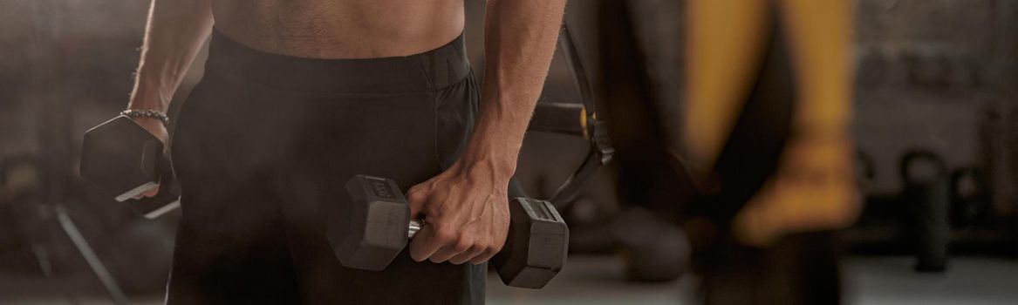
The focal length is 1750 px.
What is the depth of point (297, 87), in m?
2.209
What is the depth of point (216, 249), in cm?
225.2
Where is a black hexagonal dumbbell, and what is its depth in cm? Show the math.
Position in the image: (395, 230)
Endpoints: (330, 220), (566, 248)
Size in pixels = √((566 − 330)² + (248 − 220)²) = 238 px
Actual size ≈ 26.9 cm
Depth = focal length × actual size ÷ size in pixels = 1750 × 26.9 ÷ 238 = 197.8 cm
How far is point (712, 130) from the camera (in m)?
2.113
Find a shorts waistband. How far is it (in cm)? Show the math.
Position in the image: (338, 69)
Endpoints: (206, 65), (468, 71)
Size in pixels = √((468 − 206)² + (71 − 65)²) = 262 px
Actual size ≈ 33.1 cm
Depth = focal length × actual size ÷ size in pixels = 1750 × 33.1 ÷ 262 = 221.1 cm
